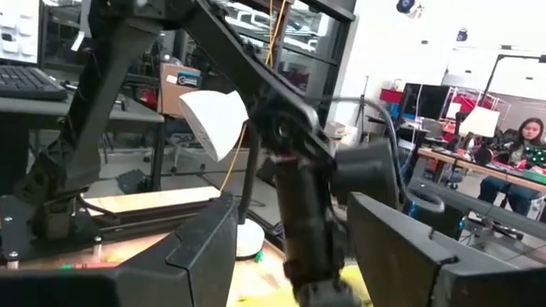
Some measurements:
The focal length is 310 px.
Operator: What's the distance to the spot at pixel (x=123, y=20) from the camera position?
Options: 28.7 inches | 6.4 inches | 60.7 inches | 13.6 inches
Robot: 13.6 inches
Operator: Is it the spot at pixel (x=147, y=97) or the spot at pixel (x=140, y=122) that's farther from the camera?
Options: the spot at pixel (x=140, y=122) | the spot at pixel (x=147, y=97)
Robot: the spot at pixel (x=147, y=97)
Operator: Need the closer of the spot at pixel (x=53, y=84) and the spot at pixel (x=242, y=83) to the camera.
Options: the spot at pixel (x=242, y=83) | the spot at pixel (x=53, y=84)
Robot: the spot at pixel (x=242, y=83)
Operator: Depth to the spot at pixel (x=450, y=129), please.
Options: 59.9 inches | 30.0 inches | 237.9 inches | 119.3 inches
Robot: 119.3 inches
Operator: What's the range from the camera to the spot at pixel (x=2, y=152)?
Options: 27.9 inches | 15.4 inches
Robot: 27.9 inches
